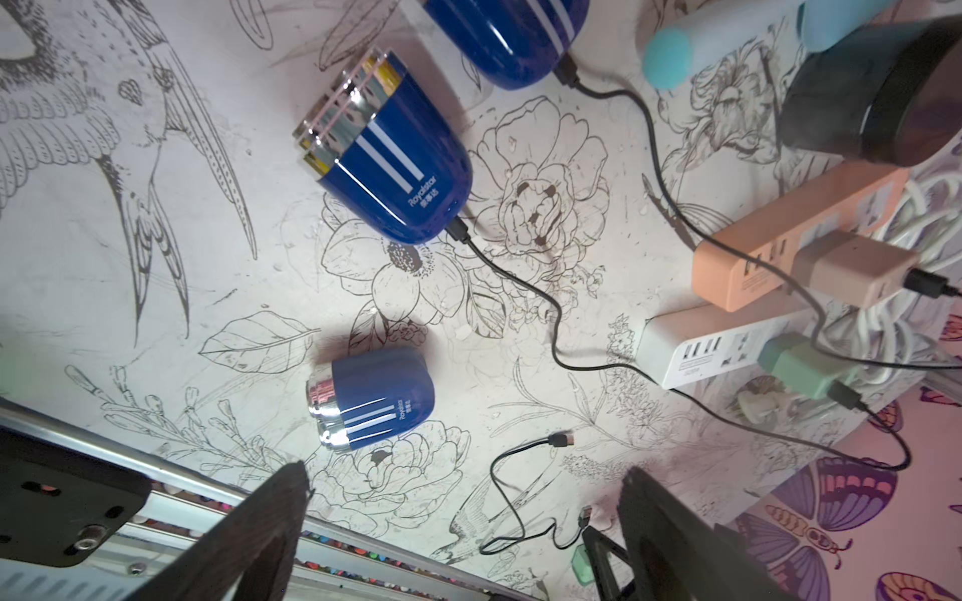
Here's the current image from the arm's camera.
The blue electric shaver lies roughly 105 millimetres from the fingertips.
